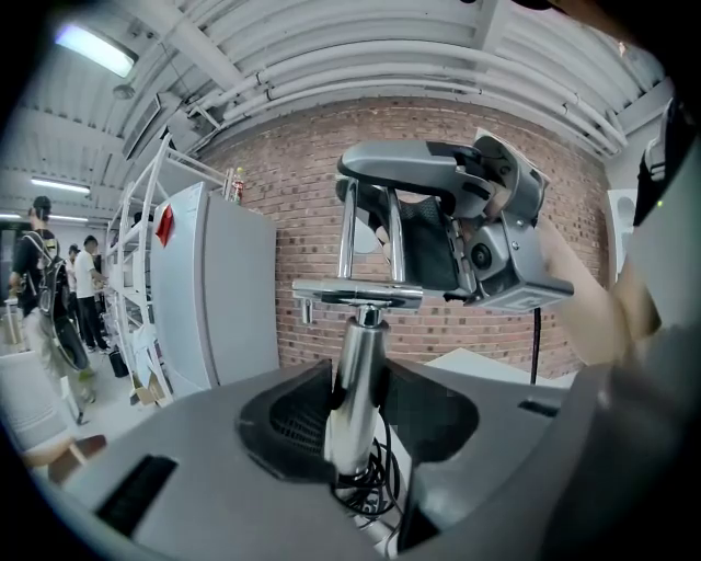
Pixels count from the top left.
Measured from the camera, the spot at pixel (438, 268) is 0.12 metres away.
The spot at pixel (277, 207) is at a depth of 1.08 metres.
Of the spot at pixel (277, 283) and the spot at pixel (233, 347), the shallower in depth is the spot at pixel (233, 347).
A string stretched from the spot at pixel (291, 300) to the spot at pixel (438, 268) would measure 1.10 metres.
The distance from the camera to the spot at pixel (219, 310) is 0.61 metres.
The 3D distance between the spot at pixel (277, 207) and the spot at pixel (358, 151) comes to 1.20 metres.
